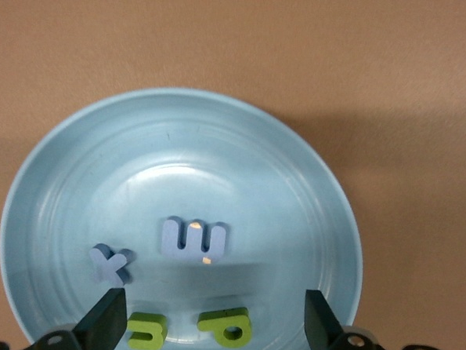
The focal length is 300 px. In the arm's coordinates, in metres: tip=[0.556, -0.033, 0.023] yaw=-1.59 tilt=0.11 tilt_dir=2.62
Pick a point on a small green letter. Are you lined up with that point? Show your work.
Small green letter: at (229, 325)
Where the gripper would land: (219, 285)
Error right in the picture ~ 0.005 m
Error up in the picture ~ -0.023 m
Picture right, in the arm's axes = (cos(yaw), sin(yaw)) = (cos(-1.59), sin(-1.59)) = (-0.019, -1.000)
Picture up, in the arm's axes = (-sin(yaw), cos(yaw)) = (1.000, -0.019)
Move = error right * picture right + error up * picture up = 0.005 * (-0.019, -1.000) + (-0.023) * (1.000, -0.019) = (-0.023, -0.005) m
Goal = tip + move = (0.556, -0.033) + (-0.023, -0.005) = (0.533, -0.038) m
Distance to move = sqrt((-0.023)**2 + (-0.005)**2) = 0.024 m
Lined up (within 0.02 m)? 0.024 >= 0.02, so no
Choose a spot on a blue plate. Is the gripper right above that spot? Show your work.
Blue plate: at (143, 157)
Where the gripper would land: (219, 285)
Error right in the picture ~ -0.041 m
Error up in the picture ~ 0.080 m
Picture right, in the arm's axes = (cos(yaw), sin(yaw)) = (cos(-1.59), sin(-1.59)) = (-0.019, -1.000)
Picture up, in the arm's axes = (-sin(yaw), cos(yaw)) = (1.000, -0.019)
Move = error right * picture right + error up * picture up = -0.041 * (-0.019, -1.000) + 0.080 * (1.000, -0.019) = (0.081, 0.039) m
Goal = tip + move = (0.556, -0.033) + (0.081, 0.039) = (0.637, 0.006) m
Distance to move = sqrt(0.081**2 + 0.039**2) = 0.090 m
Lined up (within 0.02 m)? 0.090 >= 0.02, so no
